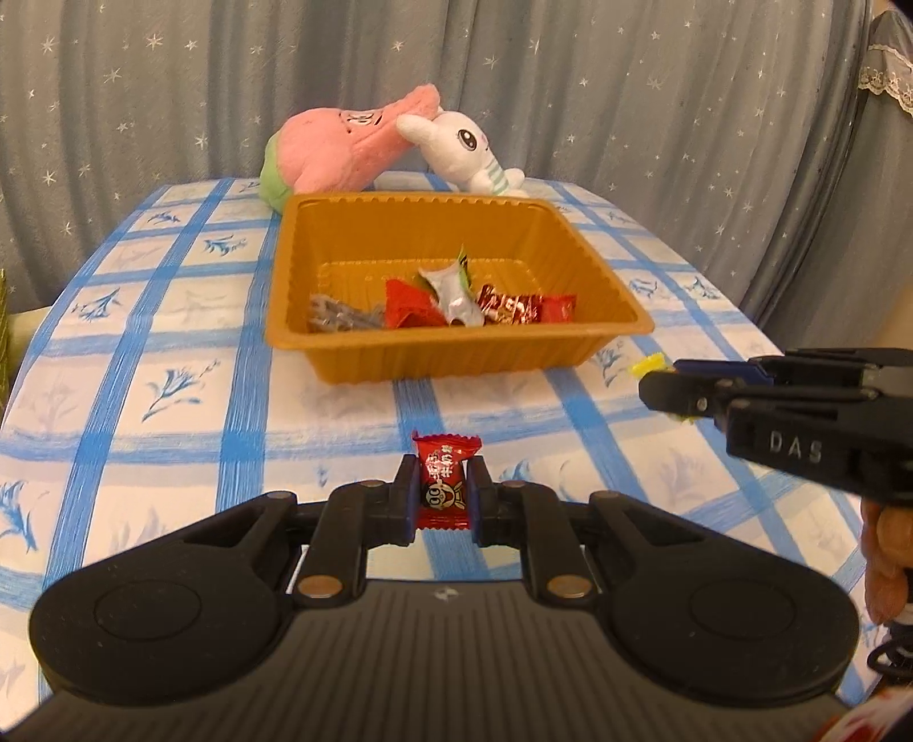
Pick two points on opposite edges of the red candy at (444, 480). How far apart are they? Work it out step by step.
True size ~ 3.4 cm
Edge pixels: (441, 529), (447, 434)
Size in pixels = sqrt((447 - 441)**2 + (529 - 434)**2) = 95 px
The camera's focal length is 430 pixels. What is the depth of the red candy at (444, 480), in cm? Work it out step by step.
Distance = focal length * true size / size in pixels = 430 * 3.4 / 95 = 15.4 cm
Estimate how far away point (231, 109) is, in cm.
55.5
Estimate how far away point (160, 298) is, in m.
0.328
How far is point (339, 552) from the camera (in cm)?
6.9
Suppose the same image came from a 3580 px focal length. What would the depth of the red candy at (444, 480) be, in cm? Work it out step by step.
Distance = focal length * true size / size in pixels = 3580 * 3.4 / 95 = 128.1 cm
